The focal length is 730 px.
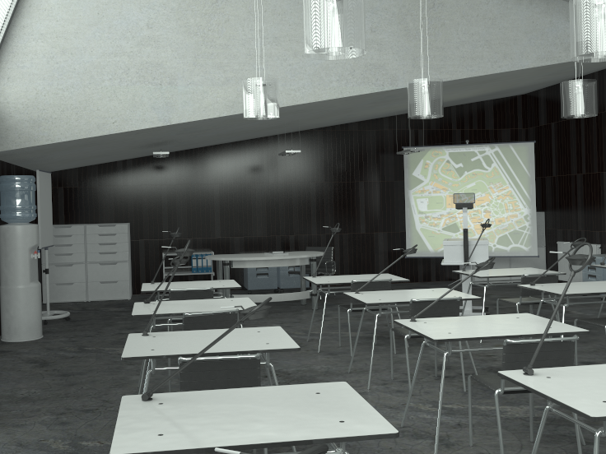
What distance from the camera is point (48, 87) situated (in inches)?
297

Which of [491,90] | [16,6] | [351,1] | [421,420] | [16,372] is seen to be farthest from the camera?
[491,90]

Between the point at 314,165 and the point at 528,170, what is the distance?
339 cm

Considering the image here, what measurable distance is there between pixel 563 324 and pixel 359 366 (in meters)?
2.30

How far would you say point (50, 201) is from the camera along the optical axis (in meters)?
9.27

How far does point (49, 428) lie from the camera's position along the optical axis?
15.2ft

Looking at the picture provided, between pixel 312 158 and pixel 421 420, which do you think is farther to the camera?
pixel 312 158

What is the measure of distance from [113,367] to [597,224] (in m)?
7.69

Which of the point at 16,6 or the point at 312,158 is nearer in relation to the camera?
the point at 16,6

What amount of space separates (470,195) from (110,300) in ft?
18.4

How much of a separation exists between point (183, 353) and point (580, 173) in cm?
922

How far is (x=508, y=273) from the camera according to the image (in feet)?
24.0

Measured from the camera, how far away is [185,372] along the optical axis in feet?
11.2

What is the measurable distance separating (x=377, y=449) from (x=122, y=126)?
15.8 feet

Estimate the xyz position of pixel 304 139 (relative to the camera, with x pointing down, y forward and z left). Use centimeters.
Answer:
(-147, 1218, -2)

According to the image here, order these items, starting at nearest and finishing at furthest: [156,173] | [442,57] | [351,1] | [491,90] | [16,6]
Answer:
[351,1]
[16,6]
[442,57]
[491,90]
[156,173]

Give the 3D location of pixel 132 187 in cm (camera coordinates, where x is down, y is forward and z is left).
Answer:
(-63, 1163, 274)

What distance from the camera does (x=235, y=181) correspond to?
1196 cm

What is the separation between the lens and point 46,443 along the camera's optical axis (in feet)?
14.3

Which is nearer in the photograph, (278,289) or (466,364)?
(466,364)

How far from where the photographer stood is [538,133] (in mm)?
12538

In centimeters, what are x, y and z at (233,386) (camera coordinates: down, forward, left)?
(76, 346, 33)

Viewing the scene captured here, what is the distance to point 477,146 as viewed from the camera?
456 inches
